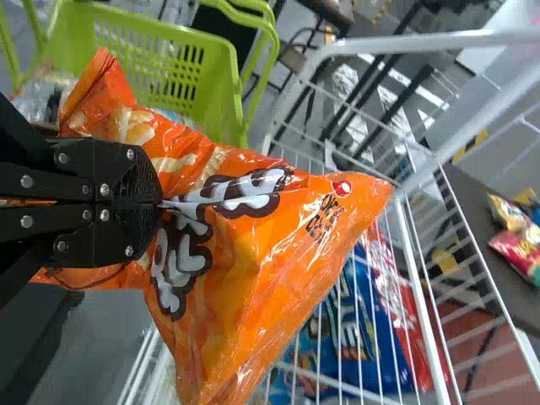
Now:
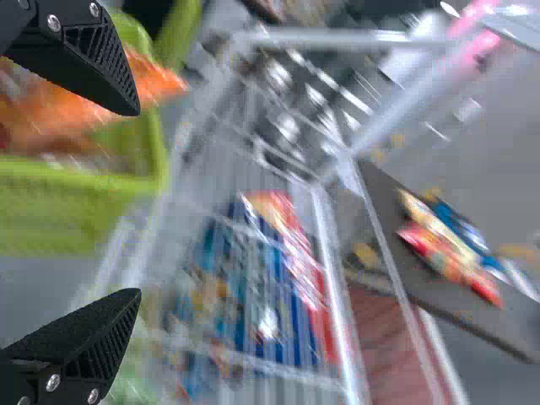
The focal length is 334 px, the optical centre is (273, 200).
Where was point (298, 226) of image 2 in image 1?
[381, 238]
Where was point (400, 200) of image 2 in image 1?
[488, 205]
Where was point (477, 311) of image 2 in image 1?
out of view
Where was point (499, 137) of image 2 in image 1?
out of view
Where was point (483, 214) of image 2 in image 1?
out of view
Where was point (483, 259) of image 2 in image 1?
out of view
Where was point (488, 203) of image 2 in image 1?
out of view
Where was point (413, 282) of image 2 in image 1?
[509, 298]
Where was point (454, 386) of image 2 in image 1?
out of view
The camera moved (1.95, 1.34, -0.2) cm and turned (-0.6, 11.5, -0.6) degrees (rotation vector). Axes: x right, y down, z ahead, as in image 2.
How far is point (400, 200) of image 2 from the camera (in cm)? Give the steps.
Match in image 1: (488, 205)
Lens distortion: small
With the camera's turn undone = (488, 205) rotated by (0.6, -11.5, 0.6) degrees = (403, 203)
Disparity in x = 403 - 400 = 3 px, too small to triangulate
Depth ~ 142.7 cm
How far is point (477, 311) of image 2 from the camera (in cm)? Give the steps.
Match in image 1: out of view, so can't triangulate
Depth ~ 115.2 cm
